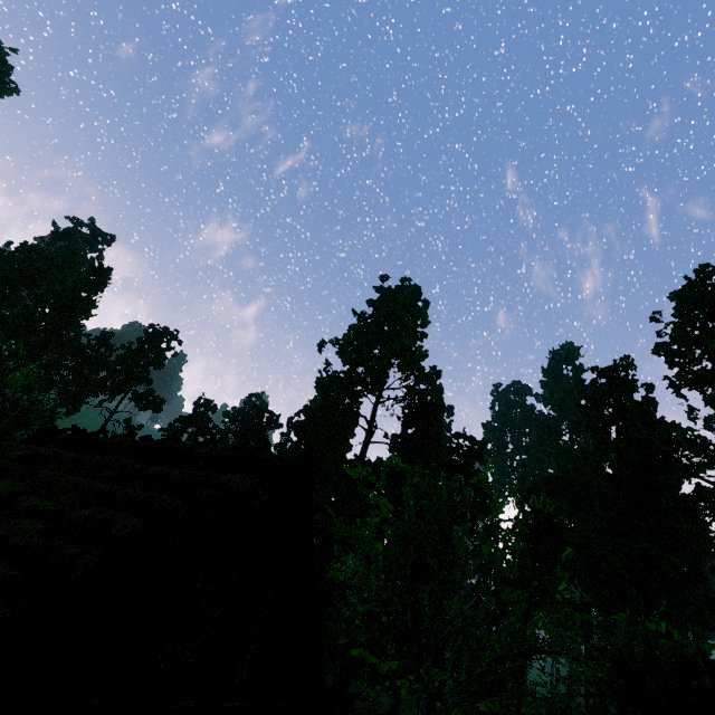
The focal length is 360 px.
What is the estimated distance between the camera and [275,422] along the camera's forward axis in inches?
2137

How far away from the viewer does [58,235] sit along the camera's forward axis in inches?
2309

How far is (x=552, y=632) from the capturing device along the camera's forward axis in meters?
10.6

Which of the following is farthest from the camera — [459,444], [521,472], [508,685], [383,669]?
[521,472]

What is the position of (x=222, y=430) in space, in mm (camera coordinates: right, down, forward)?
(-22794, 12390, 60531)

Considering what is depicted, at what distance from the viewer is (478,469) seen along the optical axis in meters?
44.7

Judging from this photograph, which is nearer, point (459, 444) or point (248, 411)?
point (459, 444)

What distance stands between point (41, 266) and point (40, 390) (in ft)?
68.0

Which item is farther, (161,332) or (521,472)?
(521,472)

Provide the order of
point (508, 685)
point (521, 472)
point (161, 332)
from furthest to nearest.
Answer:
1. point (521, 472)
2. point (161, 332)
3. point (508, 685)

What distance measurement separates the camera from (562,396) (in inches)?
2854

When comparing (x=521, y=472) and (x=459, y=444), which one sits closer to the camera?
(x=459, y=444)

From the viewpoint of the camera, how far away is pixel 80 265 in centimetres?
6062

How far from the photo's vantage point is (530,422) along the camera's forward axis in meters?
77.4

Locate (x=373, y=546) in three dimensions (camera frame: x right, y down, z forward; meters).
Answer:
(0.33, 3.91, 7.38)

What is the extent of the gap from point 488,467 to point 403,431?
34.3 metres

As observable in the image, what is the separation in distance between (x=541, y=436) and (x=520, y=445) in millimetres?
6978

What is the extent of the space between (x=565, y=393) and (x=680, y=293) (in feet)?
132

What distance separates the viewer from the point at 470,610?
2128 inches

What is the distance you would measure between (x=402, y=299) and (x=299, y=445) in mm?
28807

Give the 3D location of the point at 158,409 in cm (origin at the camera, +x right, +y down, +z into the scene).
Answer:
(-3202, 834, 5741)

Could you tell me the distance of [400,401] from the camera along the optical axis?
54125mm

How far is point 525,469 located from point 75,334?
7899cm
